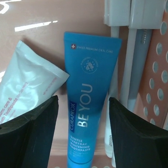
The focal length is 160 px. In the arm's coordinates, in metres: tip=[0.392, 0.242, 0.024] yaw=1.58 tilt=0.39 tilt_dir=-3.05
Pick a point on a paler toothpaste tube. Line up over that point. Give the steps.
Paler toothpaste tube: pixel (19, 91)
Spot straight below the gripper: (82, 99)
Offset right in the image ~ -0.054 m
Offset up in the image ~ 0.013 m
Image right, in the arm's axes = (cos(yaw), sin(yaw)) = (cos(1.58), sin(1.58)) = (-0.009, 1.000)
Image up, in the arm's axes = (-sin(yaw), cos(yaw)) = (-1.000, -0.009)
Move = offset right * image right + offset up * image up = -0.054 * (-0.009, 1.000) + 0.013 * (-1.000, -0.009) = (-0.013, -0.054) m
New position = tip + move = (0.392, 0.242) + (-0.013, -0.054) = (0.379, 0.188) m
Length of the move = sqrt((-0.013)**2 + (-0.054)**2) = 0.056 m
Lined up to begin with (within 0.02 m)? 0.056 >= 0.02, so no
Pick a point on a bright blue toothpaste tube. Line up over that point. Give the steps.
Bright blue toothpaste tube: pixel (89, 102)
Spot straight below the gripper: (82, 99)
Offset right in the image ~ 0.007 m
Offset up in the image ~ 0.005 m
Image right, in the arm's axes = (cos(yaw), sin(yaw)) = (cos(1.58), sin(1.58)) = (-0.009, 1.000)
Image up, in the arm's axes = (-sin(yaw), cos(yaw)) = (-1.000, -0.009)
Move = offset right * image right + offset up * image up = 0.007 * (-0.009, 1.000) + 0.005 * (-1.000, -0.009) = (-0.005, 0.007) m
New position = tip + move = (0.392, 0.242) + (-0.005, 0.007) = (0.387, 0.249) m
Length of the move = sqrt((-0.005)**2 + 0.007**2) = 0.009 m
Lined up to begin with (within 0.02 m)? 0.009 < 0.02, so yes
